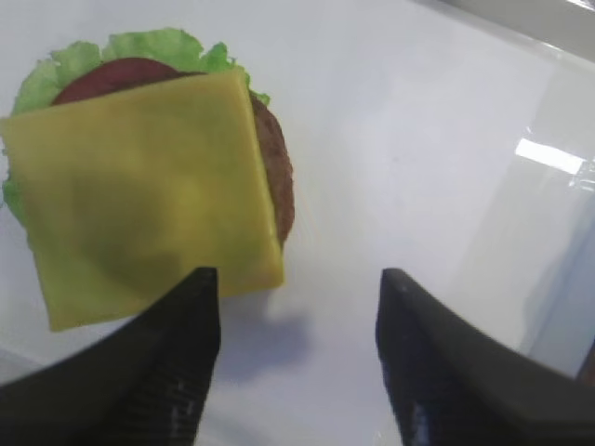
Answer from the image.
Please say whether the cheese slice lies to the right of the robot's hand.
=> No.
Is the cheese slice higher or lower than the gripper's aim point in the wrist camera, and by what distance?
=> 0.021 m up.
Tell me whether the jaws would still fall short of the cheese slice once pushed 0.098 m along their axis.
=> No.
